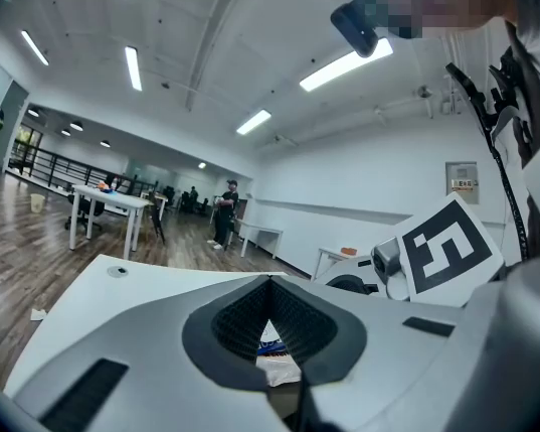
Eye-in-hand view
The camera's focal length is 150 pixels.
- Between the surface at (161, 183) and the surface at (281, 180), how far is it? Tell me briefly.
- Straight line: 4.13 m.
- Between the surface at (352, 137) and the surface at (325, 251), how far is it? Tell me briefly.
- Straight line: 2.15 m.
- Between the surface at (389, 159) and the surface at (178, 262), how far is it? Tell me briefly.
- Straight line: 3.55 m.
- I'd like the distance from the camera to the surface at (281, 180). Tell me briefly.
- Looks like 3.99 m.
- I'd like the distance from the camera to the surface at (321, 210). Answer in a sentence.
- The surface at (321, 210) sits about 2.96 m away.
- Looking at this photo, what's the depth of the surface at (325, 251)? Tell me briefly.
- Somewhere near 2.09 m.
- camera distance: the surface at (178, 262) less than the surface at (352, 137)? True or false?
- true
